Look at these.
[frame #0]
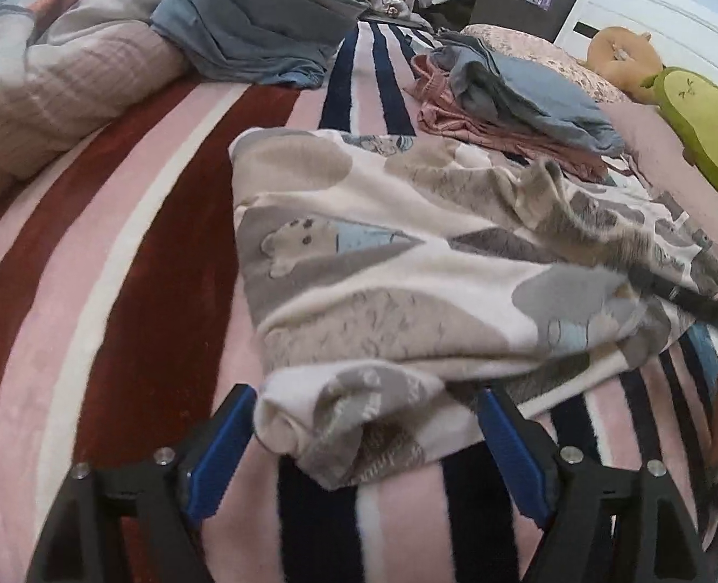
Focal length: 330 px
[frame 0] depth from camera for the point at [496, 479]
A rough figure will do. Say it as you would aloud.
Five inches.
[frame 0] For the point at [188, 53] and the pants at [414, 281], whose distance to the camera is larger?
The point at [188, 53].
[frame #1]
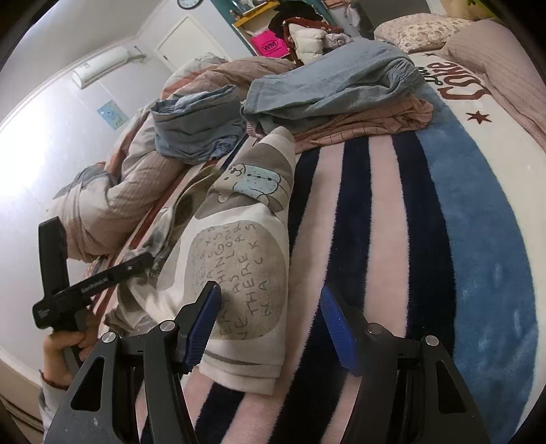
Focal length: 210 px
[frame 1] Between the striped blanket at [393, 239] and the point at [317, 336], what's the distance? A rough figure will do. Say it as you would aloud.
Three inches.
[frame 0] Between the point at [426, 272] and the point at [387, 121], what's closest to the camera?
The point at [426, 272].
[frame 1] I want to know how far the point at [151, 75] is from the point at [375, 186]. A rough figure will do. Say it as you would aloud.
One hundred forty-one inches.
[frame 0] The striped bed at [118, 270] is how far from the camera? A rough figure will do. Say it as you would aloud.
Six inches.
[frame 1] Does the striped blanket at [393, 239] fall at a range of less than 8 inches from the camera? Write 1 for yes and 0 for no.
1
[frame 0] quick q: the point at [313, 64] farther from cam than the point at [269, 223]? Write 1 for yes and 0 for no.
1
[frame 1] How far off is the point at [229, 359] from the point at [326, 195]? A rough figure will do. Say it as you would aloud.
Six inches.
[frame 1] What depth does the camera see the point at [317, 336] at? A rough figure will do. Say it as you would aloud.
Five inches.
